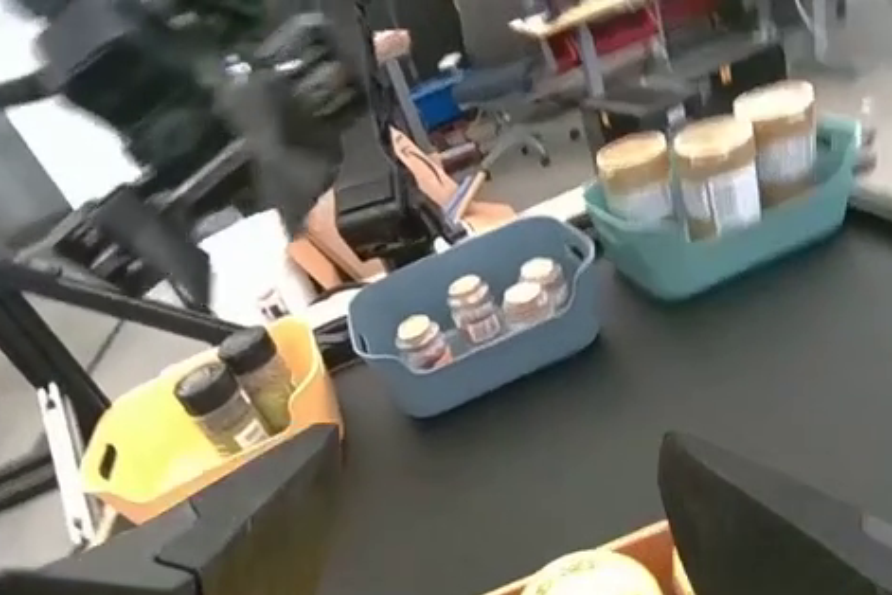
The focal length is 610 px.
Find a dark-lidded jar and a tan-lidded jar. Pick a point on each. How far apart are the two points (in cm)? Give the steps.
Dark-lidded jar: at (211, 398), depth ≈ 46.2 cm
Tan-lidded jar: at (713, 144), depth ≈ 47.1 cm
Difference in the image plane ≈ 43.1 cm
Depth difference = 47.1 − 46.2 = 0.9 cm
Straight-line distance = √(difference in the image plane² + depth difference²) = √(43.1² + 0.9²) = 43.1 cm
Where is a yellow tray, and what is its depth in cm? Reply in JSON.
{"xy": [152, 461], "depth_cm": 56.0}
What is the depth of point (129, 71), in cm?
28.4
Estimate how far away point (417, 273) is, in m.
0.57
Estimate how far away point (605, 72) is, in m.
3.50
